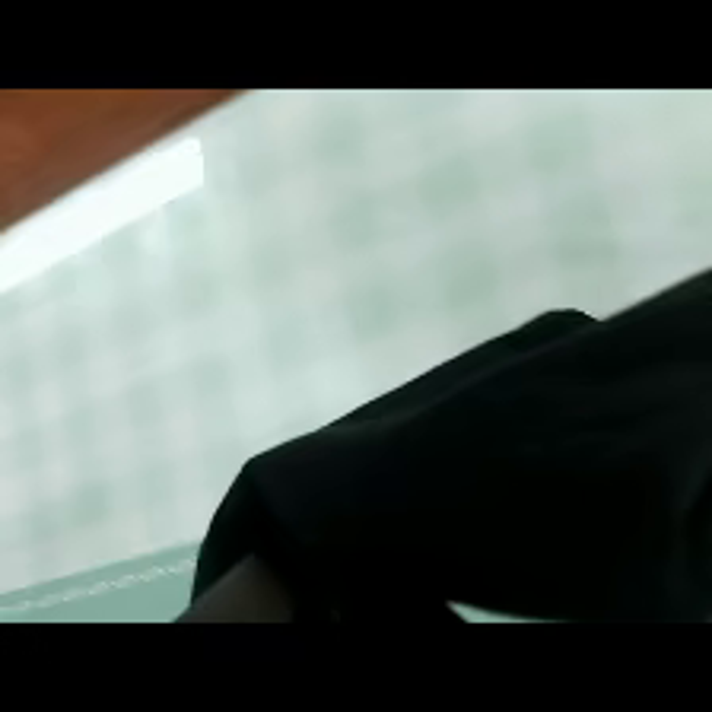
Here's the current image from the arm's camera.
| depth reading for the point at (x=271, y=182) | 61 centimeters |
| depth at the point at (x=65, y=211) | 73 centimeters |
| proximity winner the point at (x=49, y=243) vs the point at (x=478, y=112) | the point at (x=478, y=112) |
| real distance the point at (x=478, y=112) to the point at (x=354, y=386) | 22 centimeters |
